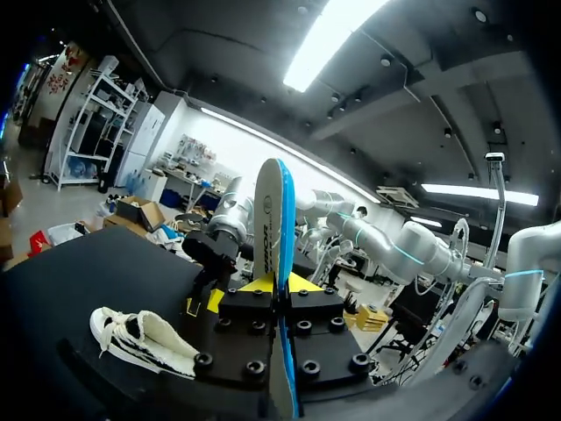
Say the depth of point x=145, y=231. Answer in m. 1.074 meters
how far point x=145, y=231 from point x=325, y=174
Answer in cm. 494.7 centimeters
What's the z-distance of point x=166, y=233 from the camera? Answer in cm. 114.9 centimeters
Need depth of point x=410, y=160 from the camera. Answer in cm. 355.7 centimeters
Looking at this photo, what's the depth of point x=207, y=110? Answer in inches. 161.3 inches
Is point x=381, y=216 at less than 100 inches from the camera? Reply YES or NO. NO
